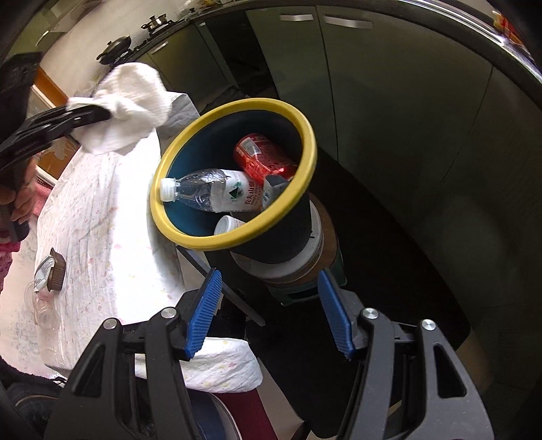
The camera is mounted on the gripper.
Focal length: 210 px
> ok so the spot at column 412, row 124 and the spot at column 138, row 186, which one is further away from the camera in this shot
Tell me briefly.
Farther: the spot at column 412, row 124
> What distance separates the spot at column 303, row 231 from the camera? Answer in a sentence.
I'd estimate 36.6 cm.
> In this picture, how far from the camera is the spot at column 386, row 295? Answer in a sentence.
I'd estimate 64.6 cm.
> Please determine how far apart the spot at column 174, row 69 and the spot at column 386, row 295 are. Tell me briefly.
roughly 186.9 cm
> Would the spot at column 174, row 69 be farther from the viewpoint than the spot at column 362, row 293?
Yes.
